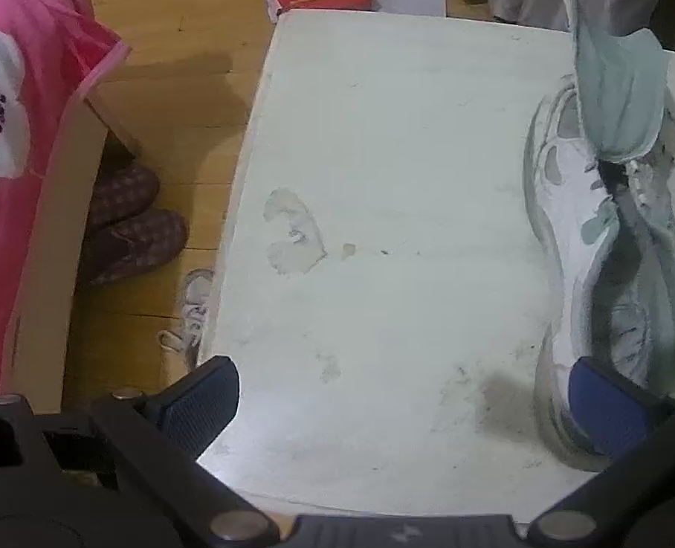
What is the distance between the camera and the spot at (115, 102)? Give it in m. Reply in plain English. I'd estimate 1.163 m.
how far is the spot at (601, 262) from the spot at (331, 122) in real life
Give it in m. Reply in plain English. ~0.230 m
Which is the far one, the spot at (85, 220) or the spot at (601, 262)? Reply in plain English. The spot at (85, 220) lies farther out.
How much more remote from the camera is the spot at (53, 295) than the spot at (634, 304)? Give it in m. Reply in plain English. 0.543 m, approximately.
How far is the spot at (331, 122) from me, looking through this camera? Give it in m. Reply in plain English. About 0.414 m.
